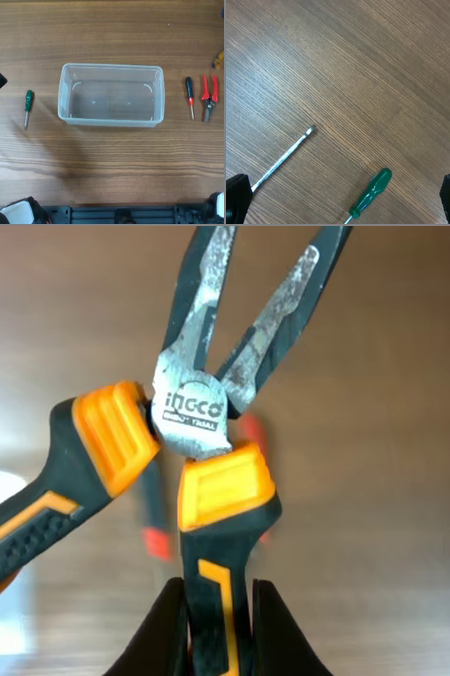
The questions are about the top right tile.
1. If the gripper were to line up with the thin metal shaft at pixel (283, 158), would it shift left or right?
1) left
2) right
1
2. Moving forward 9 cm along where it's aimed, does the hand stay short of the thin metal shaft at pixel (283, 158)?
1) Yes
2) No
1
